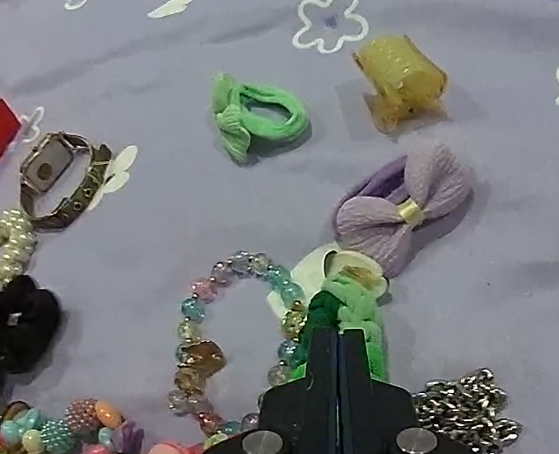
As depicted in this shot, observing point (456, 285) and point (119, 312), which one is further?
point (119, 312)

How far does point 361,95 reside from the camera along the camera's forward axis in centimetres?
22.4

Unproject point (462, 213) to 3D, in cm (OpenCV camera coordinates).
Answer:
(6.5, -0.4, 17.2)

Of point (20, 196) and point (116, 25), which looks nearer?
point (20, 196)

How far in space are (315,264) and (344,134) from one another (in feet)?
0.21

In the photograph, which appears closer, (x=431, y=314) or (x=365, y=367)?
(x=365, y=367)

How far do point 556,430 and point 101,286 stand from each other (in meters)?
0.19

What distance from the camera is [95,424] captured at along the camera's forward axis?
166mm

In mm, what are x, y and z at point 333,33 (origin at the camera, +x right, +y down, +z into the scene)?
(28, -103, 256)

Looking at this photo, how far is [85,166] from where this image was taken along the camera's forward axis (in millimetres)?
280

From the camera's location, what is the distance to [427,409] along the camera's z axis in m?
0.14

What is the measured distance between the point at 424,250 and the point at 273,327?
0.06 metres

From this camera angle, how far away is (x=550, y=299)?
0.467 feet

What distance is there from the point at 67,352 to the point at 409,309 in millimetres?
141

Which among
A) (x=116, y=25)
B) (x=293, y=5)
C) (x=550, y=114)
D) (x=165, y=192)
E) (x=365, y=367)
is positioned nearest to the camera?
(x=365, y=367)

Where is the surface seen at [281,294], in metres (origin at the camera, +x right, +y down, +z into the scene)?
(0.000, 0.024, 0.181)

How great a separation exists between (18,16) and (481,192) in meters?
0.50

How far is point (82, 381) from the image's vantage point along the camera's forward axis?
0.19m

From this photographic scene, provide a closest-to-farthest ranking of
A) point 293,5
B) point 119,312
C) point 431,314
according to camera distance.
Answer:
1. point 431,314
2. point 119,312
3. point 293,5

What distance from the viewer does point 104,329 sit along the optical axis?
200 mm

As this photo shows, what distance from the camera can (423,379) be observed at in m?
0.14

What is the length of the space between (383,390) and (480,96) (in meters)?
0.15

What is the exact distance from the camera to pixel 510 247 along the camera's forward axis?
0.16 meters
